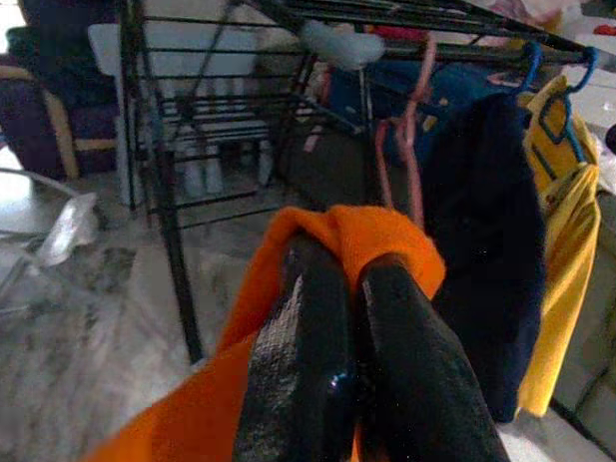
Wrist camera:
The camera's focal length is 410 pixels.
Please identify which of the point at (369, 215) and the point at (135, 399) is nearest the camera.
the point at (369, 215)

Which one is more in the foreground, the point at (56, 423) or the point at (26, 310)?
the point at (56, 423)

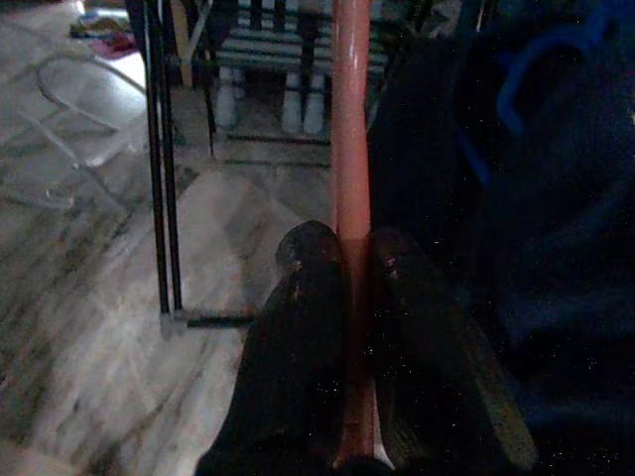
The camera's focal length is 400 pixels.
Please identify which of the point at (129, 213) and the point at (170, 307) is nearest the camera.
the point at (170, 307)

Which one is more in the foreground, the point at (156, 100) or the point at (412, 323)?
the point at (412, 323)

